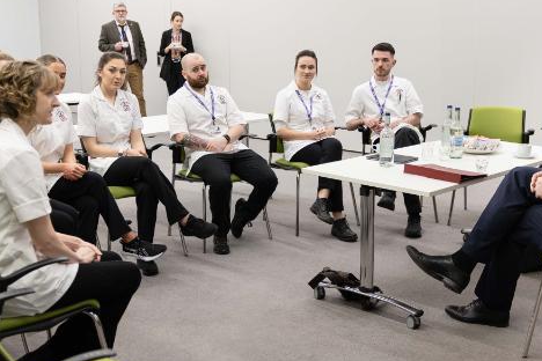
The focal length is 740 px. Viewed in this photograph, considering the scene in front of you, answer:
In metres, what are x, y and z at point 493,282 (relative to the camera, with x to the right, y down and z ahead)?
(1.07, 0.49, 3.51)

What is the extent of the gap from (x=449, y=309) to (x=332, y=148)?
81.4 inches

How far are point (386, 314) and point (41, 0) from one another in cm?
1124

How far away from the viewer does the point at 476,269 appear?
14.5ft

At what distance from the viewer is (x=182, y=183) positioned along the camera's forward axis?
717 centimetres

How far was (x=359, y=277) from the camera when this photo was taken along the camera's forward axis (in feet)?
13.8

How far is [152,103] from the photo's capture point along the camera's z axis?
37.1 ft

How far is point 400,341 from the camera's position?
3450 mm

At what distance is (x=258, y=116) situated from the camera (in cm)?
612

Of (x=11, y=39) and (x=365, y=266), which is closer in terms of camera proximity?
(x=365, y=266)

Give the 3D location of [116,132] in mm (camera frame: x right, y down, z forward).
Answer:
(-988, -312, 4866)

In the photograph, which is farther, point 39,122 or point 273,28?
point 273,28

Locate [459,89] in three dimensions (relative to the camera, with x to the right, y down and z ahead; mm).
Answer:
(1959, -945, 7585)

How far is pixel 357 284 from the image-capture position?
3.91 metres

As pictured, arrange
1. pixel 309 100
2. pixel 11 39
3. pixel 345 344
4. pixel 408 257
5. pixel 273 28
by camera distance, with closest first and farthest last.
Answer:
pixel 345 344 < pixel 408 257 < pixel 309 100 < pixel 273 28 < pixel 11 39

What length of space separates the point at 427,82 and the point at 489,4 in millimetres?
1082

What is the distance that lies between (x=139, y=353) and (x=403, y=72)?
5386 mm

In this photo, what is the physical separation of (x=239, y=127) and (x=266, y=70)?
440 centimetres

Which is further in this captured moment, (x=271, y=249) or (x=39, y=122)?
(x=271, y=249)

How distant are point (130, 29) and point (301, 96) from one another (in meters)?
5.52

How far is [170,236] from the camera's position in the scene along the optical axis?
210 inches

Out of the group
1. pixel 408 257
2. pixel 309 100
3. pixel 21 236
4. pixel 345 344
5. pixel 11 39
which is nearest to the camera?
pixel 21 236

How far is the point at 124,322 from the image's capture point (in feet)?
12.5
